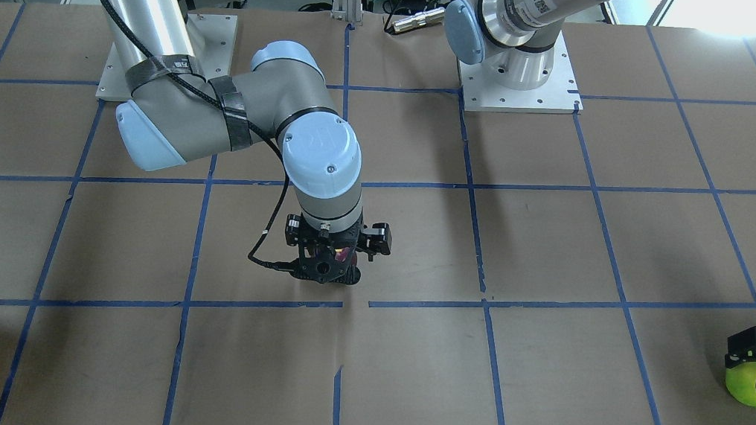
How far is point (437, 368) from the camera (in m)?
0.805
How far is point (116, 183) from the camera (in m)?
0.947
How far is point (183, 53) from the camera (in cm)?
54.1
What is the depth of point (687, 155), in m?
1.044
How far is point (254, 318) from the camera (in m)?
0.833
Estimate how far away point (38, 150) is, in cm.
97.7
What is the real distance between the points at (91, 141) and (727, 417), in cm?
119.4
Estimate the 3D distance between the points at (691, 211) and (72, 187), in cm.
115.0
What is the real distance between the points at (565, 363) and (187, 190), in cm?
71.9
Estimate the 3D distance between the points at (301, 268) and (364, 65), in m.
0.640
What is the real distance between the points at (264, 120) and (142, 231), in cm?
47.0
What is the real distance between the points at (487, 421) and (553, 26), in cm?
72.2
